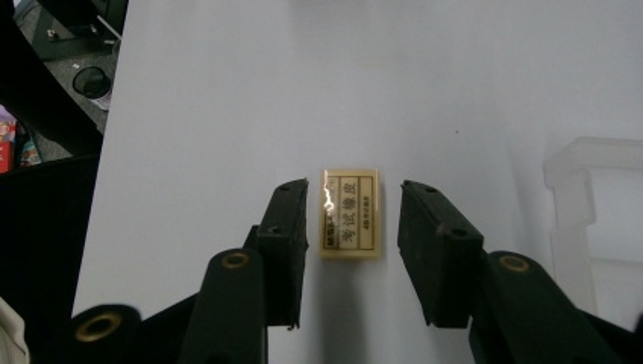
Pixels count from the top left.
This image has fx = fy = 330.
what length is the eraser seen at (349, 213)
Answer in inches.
~1.3 in
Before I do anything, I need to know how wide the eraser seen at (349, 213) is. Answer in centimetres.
~2.2 cm
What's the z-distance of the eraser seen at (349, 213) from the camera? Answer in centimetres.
~12.1 cm
